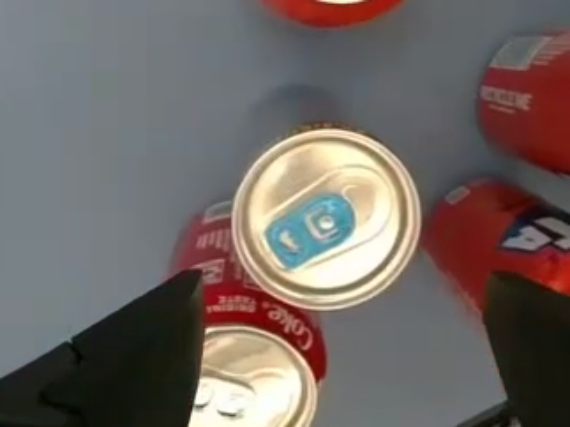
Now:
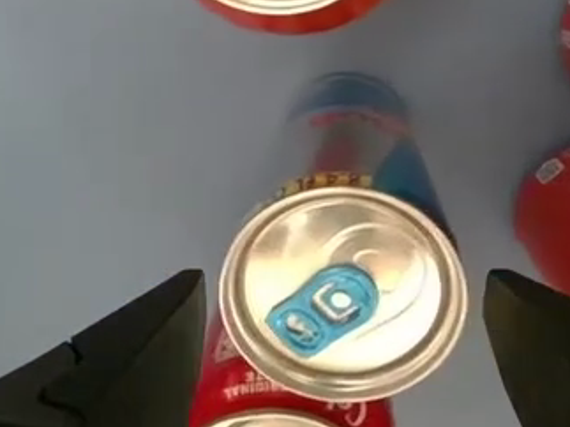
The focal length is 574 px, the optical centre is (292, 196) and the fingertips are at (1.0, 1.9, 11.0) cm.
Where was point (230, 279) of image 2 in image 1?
[244, 195]
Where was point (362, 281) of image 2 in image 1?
[345, 208]
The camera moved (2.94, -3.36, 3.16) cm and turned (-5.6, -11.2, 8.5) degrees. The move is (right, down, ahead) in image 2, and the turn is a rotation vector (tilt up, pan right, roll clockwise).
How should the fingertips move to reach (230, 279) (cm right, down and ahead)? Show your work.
Match in image 1: (244, 195)
Lens distortion: small
Without the rotation = (244, 195) rotated by (5.6, 11.2, -8.5) degrees = (352, 137)
Disparity in y = 137 − 279 = -142 px
Pixels from centre = 137 − 196 = -59 px
Depth = (focal length × move down − pixels from centre × move ahead) / disparity = (574 × (-3.36) − (-59) × 3.16) / (-142) = (-1928.64 − (-186.44)) / (-142) = -1742.2 / (-142) = 12.3 cm
Right of the camera = (x − centre x) × depth / focal length = (230 − 292) × 12.3 / 574 = -1.3 cm
Down from the camera = (y − centre y) × depth / focal length = (279 − 196) × 12.3 / 574 = 1.8 cm
Offset = (right, down, depth) − fingertips = (-1.3, 1.8, 12.3) − (1.0, 1.9, 11.0) = (-2.3, -0.1, 1.3) cm
Between the fingers? maybe
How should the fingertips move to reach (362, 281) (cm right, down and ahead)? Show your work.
Match in image 1: (345, 208)
Lens distortion: small
Without the rotation = (345, 208) rotated by (5.6, 11.2, -8.5) degrees = (459, 134)
Disparity in y = 134 − 281 = -147 px
Pixels from centre = 134 − 196 = -62 px
Depth = (focal length × move down − pixels from centre × move ahead) / disparity = (574 × (-3.36) − (-62) × 3.16) / (-147) = (-1928.64 − (-195.92)) / (-147) = -1732.72 / (-147) = 11.8 cm
Right of the camera = (x − centre x) × depth / focal length = (362 − 292) × 11.8 / 574 = 1.4 cm
Down from the camera = (y − centre y) × depth / focal length = (281 − 196) × 11.8 / 574 = 1.7 cm
Offset = (right, down, depth) − fingertips = (1.4, 1.7, 11.8) − (1.0, 1.9, 11.0) = (0.4, -0.2, 0.8) cm
Between the fingers? maybe
